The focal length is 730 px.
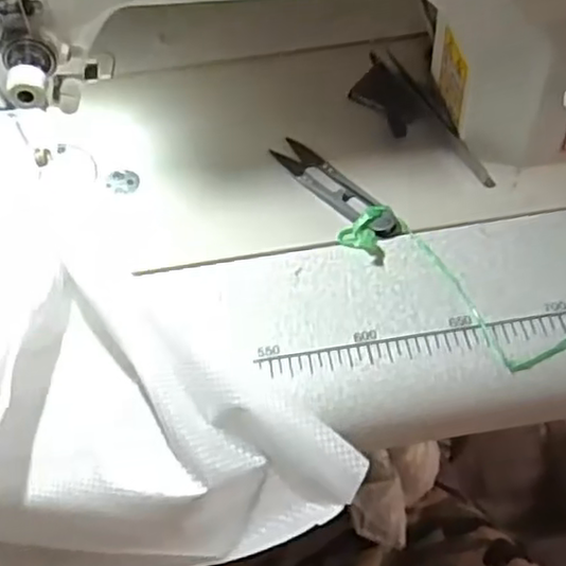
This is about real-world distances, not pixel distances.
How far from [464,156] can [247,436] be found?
21.5cm

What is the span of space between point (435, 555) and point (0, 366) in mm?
337

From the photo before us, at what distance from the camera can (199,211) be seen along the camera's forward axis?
1.410ft

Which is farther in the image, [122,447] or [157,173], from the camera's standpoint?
[157,173]

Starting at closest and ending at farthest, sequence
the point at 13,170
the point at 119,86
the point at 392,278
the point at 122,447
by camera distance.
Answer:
the point at 122,447, the point at 392,278, the point at 13,170, the point at 119,86

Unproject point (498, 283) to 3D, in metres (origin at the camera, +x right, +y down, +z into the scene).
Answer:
(0.114, 0.000, 0.384)

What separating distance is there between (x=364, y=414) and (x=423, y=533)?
0.714ft

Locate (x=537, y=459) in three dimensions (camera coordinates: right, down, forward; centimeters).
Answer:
(30.8, 21.3, 88.7)

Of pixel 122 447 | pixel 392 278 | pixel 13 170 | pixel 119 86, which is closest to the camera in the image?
pixel 122 447

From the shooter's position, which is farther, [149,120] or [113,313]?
[149,120]

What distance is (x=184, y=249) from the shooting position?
1.336 feet

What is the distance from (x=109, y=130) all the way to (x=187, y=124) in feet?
0.162

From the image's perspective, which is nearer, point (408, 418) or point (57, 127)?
point (408, 418)

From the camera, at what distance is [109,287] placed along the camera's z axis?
372 millimetres

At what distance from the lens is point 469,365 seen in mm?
361

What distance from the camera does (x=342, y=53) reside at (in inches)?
19.56

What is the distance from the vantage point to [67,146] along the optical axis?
0.459 meters

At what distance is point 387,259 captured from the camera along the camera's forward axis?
0.399 metres

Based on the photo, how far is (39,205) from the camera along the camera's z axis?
0.420 m

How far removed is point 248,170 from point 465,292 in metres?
0.153

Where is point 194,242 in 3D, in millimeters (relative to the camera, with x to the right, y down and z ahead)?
(-50, -23, 412)

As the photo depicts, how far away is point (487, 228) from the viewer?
405mm

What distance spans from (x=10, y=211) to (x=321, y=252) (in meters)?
0.176
